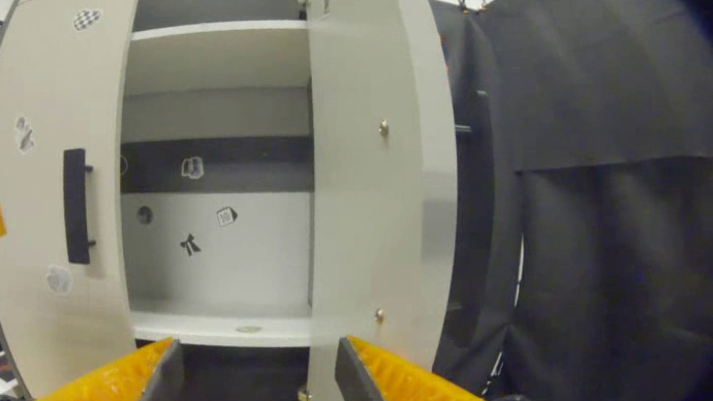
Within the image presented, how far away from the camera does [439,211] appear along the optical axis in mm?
109

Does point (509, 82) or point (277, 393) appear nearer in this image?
point (277, 393)

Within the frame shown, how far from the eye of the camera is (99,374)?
7.6 cm

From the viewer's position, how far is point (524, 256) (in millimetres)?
891

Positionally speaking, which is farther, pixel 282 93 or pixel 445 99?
pixel 282 93

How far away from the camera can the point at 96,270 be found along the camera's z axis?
0.260 metres

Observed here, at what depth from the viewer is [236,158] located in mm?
507

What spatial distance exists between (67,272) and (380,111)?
36.0 cm

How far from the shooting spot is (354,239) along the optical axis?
192 millimetres

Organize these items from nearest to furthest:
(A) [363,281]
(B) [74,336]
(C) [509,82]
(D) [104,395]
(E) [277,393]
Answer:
1. (D) [104,395]
2. (A) [363,281]
3. (B) [74,336]
4. (E) [277,393]
5. (C) [509,82]

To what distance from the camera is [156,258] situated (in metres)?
0.479

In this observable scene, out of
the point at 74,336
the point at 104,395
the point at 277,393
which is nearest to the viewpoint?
the point at 104,395

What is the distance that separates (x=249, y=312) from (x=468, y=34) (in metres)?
1.032

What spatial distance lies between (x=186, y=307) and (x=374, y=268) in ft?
1.422

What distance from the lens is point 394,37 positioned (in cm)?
12.0

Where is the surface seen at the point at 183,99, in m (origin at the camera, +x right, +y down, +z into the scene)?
(-0.282, -0.202, 0.482)

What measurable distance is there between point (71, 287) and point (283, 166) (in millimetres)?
374

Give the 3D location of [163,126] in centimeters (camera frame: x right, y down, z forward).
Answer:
(-31.7, -14.9, 47.7)

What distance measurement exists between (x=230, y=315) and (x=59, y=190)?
30.2 cm

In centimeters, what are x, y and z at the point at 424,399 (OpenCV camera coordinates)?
(2.8, 7.1, 8.8)

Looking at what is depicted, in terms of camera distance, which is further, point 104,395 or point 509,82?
point 509,82

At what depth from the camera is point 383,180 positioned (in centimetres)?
14.4

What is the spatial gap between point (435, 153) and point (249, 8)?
1.587 feet
